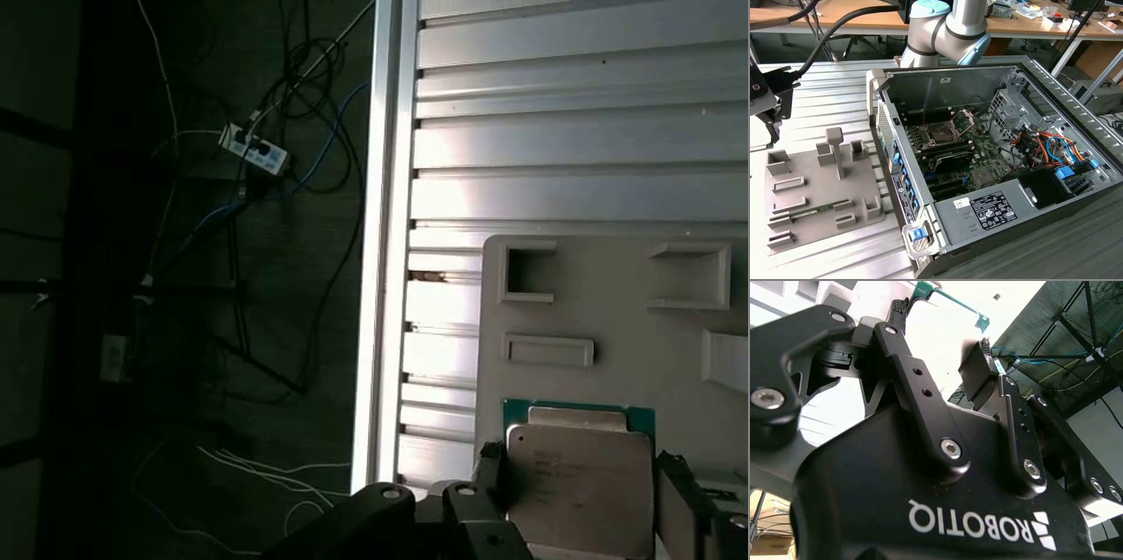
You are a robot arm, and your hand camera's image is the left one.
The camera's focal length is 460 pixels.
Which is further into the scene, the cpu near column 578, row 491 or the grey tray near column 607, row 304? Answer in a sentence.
The grey tray is the more distant one.
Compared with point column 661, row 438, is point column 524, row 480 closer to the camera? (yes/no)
Yes.
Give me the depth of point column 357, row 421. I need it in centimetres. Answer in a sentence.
Point column 357, row 421 sits about 35.3 centimetres away.
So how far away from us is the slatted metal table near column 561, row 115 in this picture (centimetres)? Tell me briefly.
Maybe 32.3 centimetres.
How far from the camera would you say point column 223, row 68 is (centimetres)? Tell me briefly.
Roughly 124.2 centimetres.
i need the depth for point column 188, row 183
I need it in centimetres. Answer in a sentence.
That's 129.4 centimetres.
